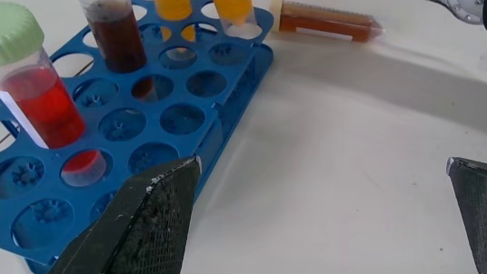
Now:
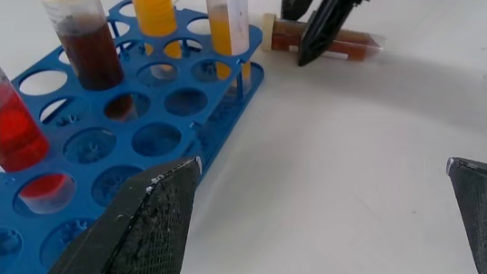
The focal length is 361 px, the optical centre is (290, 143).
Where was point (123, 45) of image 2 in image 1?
[142, 29]
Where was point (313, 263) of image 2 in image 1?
[325, 229]
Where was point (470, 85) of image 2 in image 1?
[467, 66]
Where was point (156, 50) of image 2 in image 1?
[174, 34]
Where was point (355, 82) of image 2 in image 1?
[359, 63]
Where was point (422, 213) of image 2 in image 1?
[421, 185]
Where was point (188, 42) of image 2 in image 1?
[202, 25]
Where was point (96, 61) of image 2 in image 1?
[123, 45]
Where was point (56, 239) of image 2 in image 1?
[100, 207]
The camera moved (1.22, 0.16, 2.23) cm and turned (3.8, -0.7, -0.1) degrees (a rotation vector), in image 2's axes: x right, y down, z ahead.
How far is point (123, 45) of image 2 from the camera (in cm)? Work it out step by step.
Same point in image 1: (142, 29)
Lens distortion: small
Corrected for the turn = (142, 29) rotated by (-3.8, 0.7, 0.1) degrees = (150, 55)
Parallax in x = 150 − 123 = 27 px
Pixels from centre = 150 − 290 = -140 px
Depth = (focal length × move right − pixels from centre × move ahead) ÷ parallax = (361 × 1.22 − (-140) × 2.23) ÷ 27 = (440.42 − (-312.2)) ÷ 27 = 752.62 ÷ 27 = 27.9 cm
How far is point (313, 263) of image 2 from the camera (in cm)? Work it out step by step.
Same point in image 1: (325, 229)
Lens distortion: small
Corrected for the turn = (325, 229) rotated by (-3.8, 0.7, 0.1) degrees = (330, 255)
Parallax in x = 330 − 313 = 17 px
Pixels from centre = 330 − 290 = 40 px
Depth = (focal length × move right − pixels from centre × move ahead) ÷ parallax = (361 × 1.22 − 40 × 2.23) ÷ 17 = (440.42 − 89.2) ÷ 17 = 351.22 ÷ 17 = 20.7 cm
